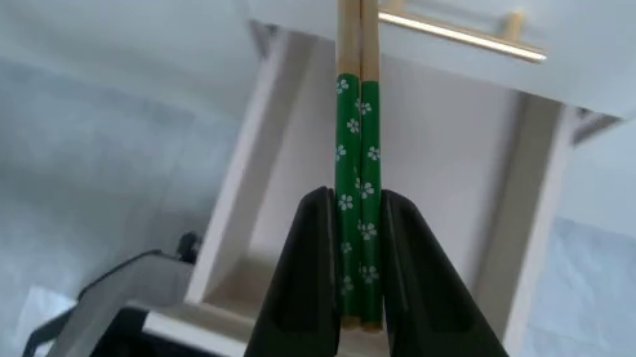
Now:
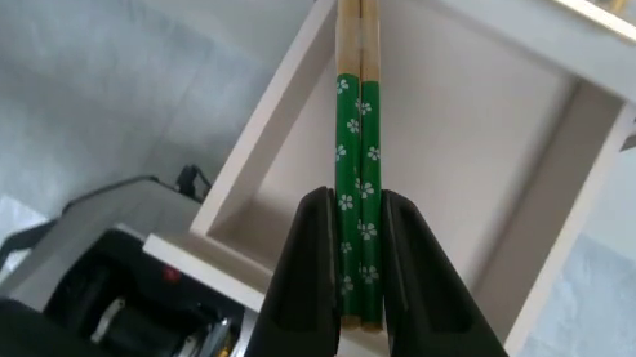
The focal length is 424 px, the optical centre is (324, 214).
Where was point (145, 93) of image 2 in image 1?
[138, 171]
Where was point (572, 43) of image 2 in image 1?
[491, 66]
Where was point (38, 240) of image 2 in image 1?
[60, 330]
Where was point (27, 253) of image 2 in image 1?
[52, 344]
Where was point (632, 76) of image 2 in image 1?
[555, 84]
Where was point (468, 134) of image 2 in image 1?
[434, 156]
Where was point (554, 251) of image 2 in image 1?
[528, 255]
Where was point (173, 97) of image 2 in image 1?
[165, 169]
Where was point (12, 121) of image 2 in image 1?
[23, 221]
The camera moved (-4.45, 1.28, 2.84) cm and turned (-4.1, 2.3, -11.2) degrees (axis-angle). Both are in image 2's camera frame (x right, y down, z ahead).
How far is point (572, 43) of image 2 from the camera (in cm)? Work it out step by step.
Match in image 1: (491, 66)
Lens distortion: small
Corrected for the turn = (491, 66) rotated by (4.1, -2.3, 11.2) degrees = (504, 68)
Parallax in x = 504 - 572 = -68 px
Pixels from centre = 504 - 324 = 180 px
Depth = (focal length * move right - pixels from centre * move ahead) / parallax = (424 * (-4.45) - 180 * 2.84) / (-68) = (-1886.8 - 511.2) / (-68) = -2398 / (-68) = 35.3 cm
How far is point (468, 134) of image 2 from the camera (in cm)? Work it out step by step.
Match in image 1: (434, 156)
Lens distortion: small
Corrected for the turn = (434, 156) rotated by (4.1, -2.3, 11.2) degrees = (429, 147)
Parallax in x = 429 - 468 = -39 px
Pixels from centre = 429 - 324 = 105 px
Depth = (focal length * move right - pixels from centre * move ahead) / parallax = (424 * (-4.45) - 105 * 2.84) / (-39) = (-1886.8 - 298.2) / (-39) = -2185 / (-39) = 56.0 cm
